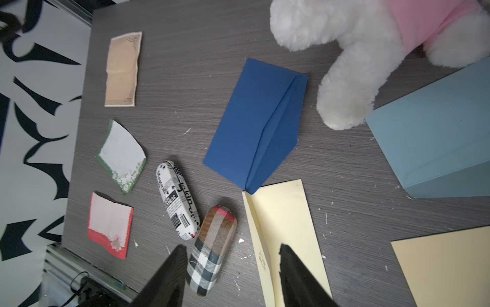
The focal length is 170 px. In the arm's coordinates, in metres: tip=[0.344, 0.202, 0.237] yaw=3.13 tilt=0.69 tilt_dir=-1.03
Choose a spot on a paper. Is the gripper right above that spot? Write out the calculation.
Paper: at (276, 208)
Going straight down, the gripper lands at: (288, 201)
Gap right in the picture ≈ -0.020 m
Gap up in the picture ≈ -0.012 m
Picture right, in the arm's axes = (cos(yaw), sin(yaw)) = (cos(3.13), sin(3.13)) = (-1.000, 0.012)
Picture up, in the arm's axes = (-sin(yaw), cos(yaw)) = (-0.012, -1.000)
Move = gap right * picture right + gap up * picture up = -0.020 * (-1.000, 0.012) + (-0.012) * (-0.012, -1.000) = (0.020, 0.012) m
Target = tip + move = (0.344, 0.202) + (0.020, 0.012) = (0.364, 0.214) m
Length of the move = sqrt(0.020^2 + 0.012^2) = 0.023 m
Lined up (within 0.02 m)? 0.023 >= 0.02, so no
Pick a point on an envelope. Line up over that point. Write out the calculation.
Envelope: at (254, 141)
Going straight down, the gripper lands at: (288, 201)
Gap right in the picture ≈ -0.059 m
Gap up in the picture ≈ 0.101 m
Picture right, in the arm's axes = (cos(yaw), sin(yaw)) = (cos(3.13), sin(3.13)) = (-1.000, 0.012)
Picture up, in the arm's axes = (-sin(yaw), cos(yaw)) = (-0.012, -1.000)
Move = gap right * picture right + gap up * picture up = -0.059 * (-1.000, 0.012) + 0.101 * (-0.012, -1.000) = (0.058, -0.102) m
Target = tip + move = (0.344, 0.202) + (0.058, -0.102) = (0.402, 0.100) m
Length of the move = sqrt(0.058^2 + (-0.102)^2) = 0.117 m
Lined up before moving (within 0.02 m)? 0.117 >= 0.02, so no
